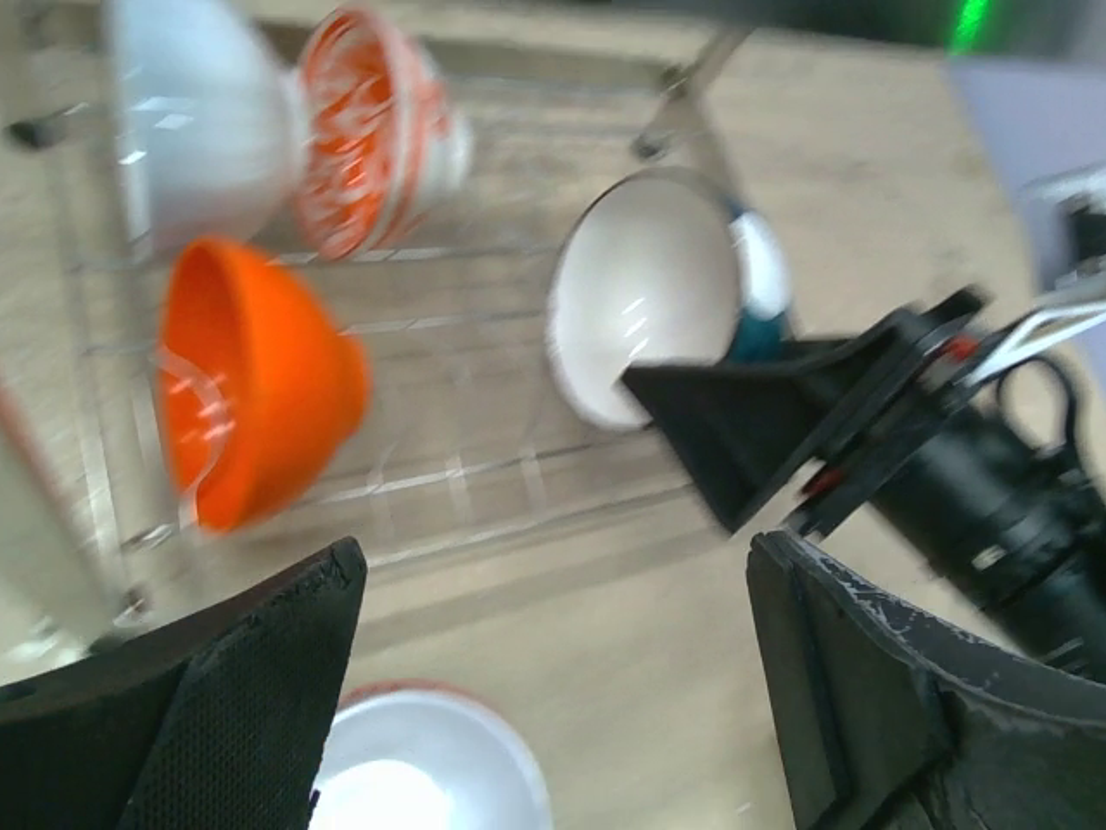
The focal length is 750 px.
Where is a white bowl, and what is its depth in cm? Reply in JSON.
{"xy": [671, 286], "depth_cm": 32.6}
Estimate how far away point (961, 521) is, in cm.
24.9
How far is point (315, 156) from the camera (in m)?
0.35
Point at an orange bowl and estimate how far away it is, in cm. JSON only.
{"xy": [265, 372], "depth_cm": 25.5}
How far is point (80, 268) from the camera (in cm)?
36.1
